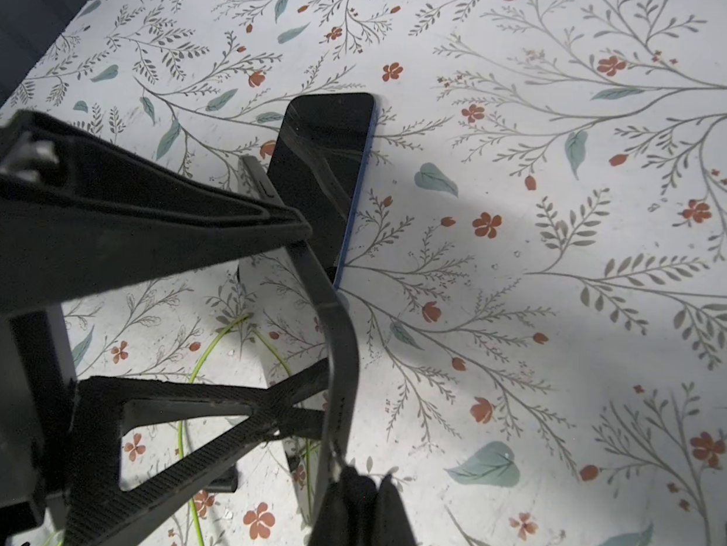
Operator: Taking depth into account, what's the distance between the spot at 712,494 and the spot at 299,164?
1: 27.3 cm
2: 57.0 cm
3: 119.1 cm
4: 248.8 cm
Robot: 1
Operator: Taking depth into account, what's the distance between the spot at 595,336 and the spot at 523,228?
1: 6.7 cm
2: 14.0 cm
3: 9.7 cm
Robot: 1
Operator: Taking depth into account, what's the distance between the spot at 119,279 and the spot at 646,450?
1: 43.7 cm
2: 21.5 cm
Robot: 2
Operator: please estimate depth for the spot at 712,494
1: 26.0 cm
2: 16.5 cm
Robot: 2
